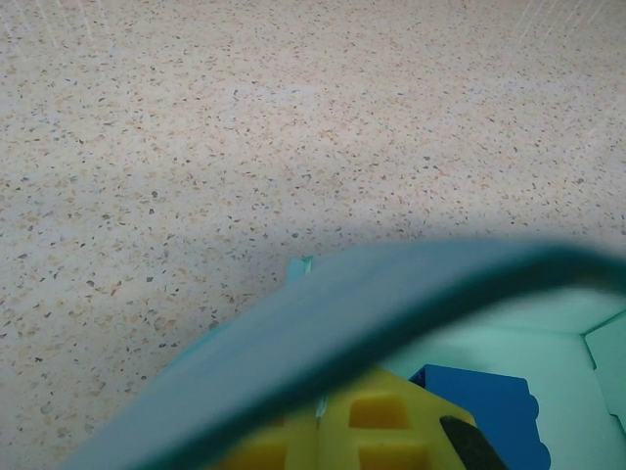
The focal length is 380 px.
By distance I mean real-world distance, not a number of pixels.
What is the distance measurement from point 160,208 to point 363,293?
11.5 cm

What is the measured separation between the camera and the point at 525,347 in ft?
0.618

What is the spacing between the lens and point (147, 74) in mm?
266

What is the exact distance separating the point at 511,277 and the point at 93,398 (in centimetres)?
20.6

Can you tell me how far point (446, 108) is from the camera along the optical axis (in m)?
0.288

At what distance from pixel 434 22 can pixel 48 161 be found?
0.353 m

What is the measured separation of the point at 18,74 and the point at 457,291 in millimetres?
305

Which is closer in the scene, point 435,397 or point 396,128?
point 435,397

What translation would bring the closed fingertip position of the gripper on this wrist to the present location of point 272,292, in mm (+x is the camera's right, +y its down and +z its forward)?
(-21, -7, 89)

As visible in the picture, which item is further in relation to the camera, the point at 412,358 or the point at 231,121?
the point at 231,121

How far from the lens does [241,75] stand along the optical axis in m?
0.278

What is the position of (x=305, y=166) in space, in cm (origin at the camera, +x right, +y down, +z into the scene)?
(-0.4, -4.1, 23.3)

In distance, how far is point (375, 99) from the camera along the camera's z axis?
282 mm

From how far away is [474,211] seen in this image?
0.229 m

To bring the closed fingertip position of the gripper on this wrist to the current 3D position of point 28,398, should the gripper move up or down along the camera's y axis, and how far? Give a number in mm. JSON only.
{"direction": "down", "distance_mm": 28}

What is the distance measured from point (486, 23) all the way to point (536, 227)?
0.266 meters

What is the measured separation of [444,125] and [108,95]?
0.761 ft

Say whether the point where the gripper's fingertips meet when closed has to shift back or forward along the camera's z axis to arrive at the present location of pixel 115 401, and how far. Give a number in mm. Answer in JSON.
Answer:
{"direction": "forward", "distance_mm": 54}

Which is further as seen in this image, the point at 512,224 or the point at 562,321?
the point at 512,224

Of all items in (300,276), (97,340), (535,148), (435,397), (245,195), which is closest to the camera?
(435,397)

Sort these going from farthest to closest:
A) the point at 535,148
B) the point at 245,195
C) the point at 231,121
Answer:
the point at 535,148 > the point at 231,121 > the point at 245,195

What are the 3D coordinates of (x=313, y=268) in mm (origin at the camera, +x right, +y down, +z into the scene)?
(0, 17, 193)

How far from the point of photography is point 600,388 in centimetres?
18.2

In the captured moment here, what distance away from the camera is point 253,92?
26.9cm

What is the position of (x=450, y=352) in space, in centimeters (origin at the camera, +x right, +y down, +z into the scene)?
(6.6, 5.7, 18.1)

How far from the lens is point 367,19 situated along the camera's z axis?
0.355 metres

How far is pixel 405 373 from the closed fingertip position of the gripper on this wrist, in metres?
0.092
